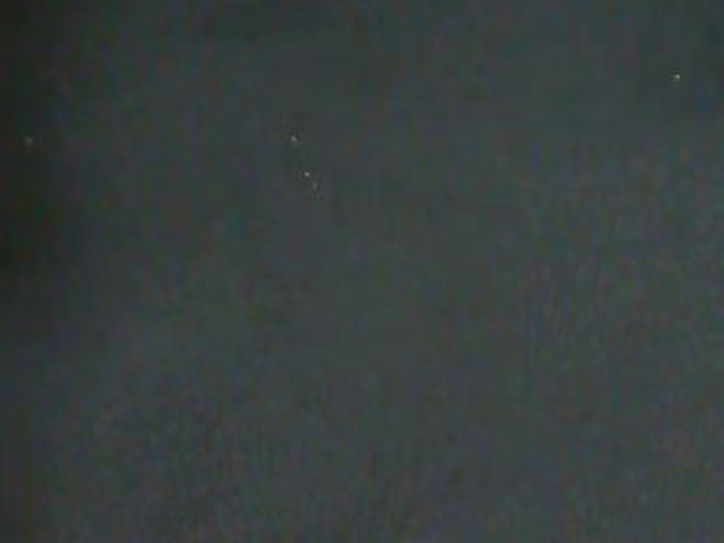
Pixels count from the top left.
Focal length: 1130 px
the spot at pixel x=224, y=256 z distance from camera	267 mm
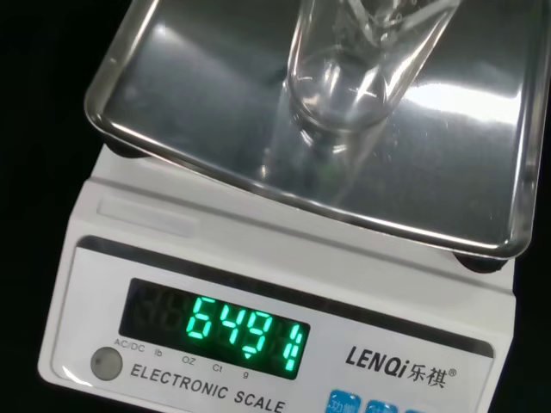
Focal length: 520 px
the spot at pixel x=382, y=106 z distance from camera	232 mm
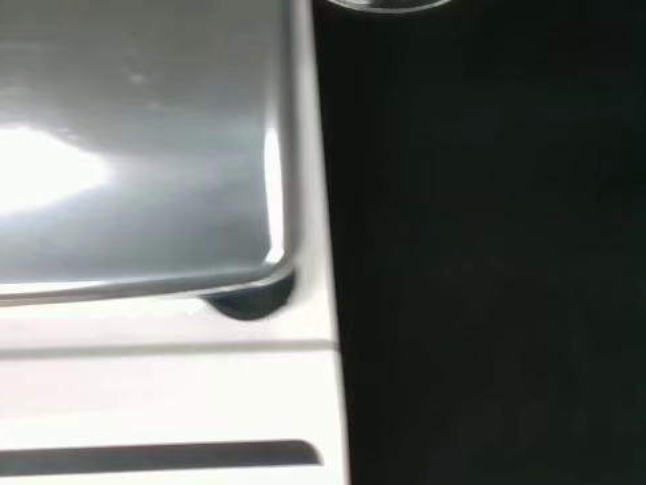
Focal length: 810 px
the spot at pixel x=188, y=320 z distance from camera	207 mm
